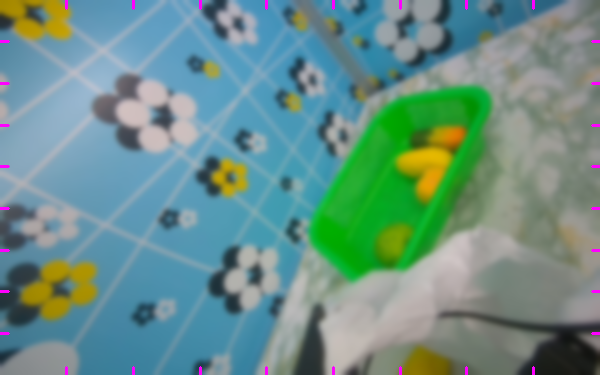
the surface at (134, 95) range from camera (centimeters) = 51.7
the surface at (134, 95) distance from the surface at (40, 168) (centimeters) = 18.8
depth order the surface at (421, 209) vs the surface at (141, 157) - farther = surface at (141, 157)
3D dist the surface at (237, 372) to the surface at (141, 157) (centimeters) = 49.7
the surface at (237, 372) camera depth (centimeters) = 58.4
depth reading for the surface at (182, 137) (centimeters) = 55.9
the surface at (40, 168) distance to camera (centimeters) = 44.5
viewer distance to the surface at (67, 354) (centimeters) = 44.8
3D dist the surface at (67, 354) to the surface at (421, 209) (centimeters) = 65.4
